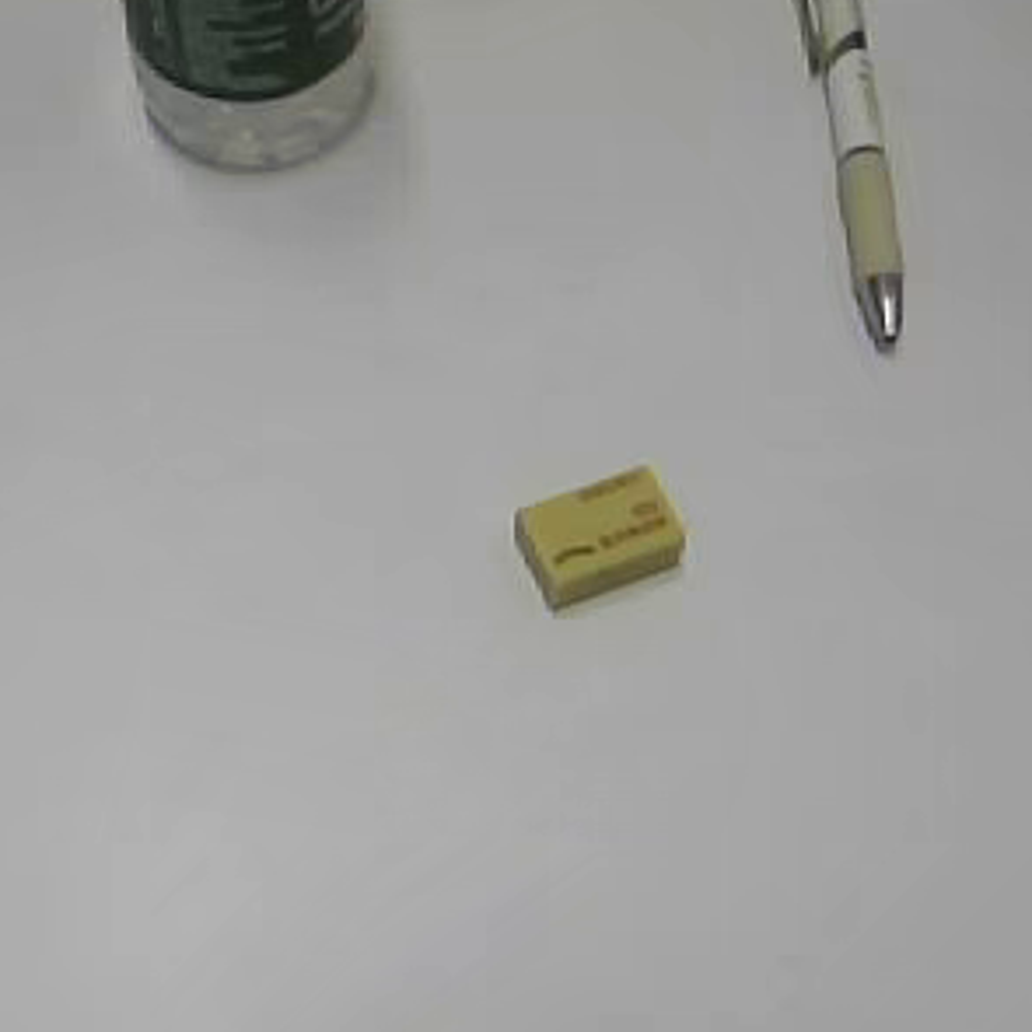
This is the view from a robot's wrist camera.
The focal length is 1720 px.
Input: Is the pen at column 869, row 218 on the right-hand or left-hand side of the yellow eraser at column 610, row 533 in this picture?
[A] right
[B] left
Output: A
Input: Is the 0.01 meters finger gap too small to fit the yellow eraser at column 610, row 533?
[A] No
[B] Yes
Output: B
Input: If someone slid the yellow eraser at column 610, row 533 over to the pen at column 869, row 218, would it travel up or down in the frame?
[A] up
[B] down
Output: A
